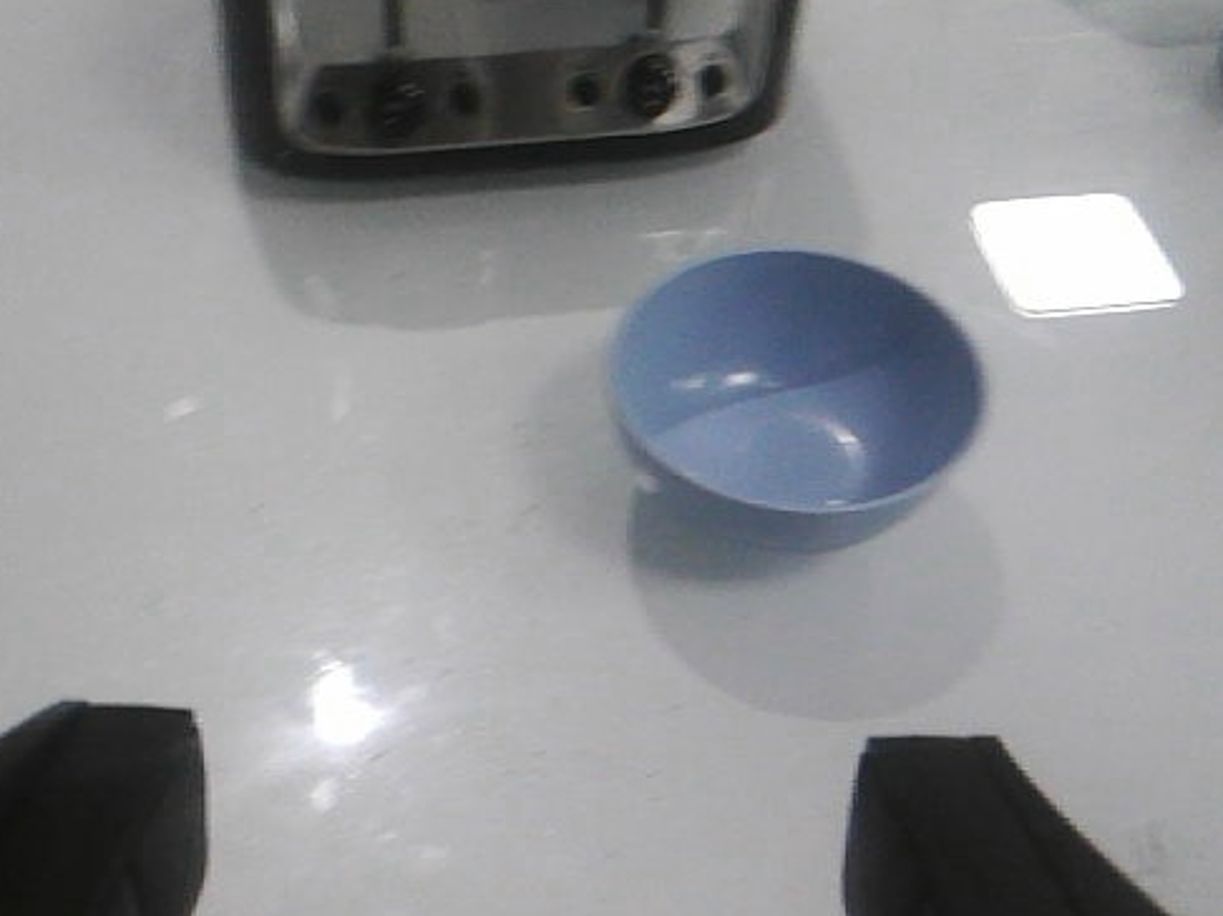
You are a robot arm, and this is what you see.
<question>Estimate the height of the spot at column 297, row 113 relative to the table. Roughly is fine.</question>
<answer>49 millimeters</answer>
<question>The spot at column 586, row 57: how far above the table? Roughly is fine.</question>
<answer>63 millimeters</answer>
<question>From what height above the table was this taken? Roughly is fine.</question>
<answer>362 millimeters</answer>
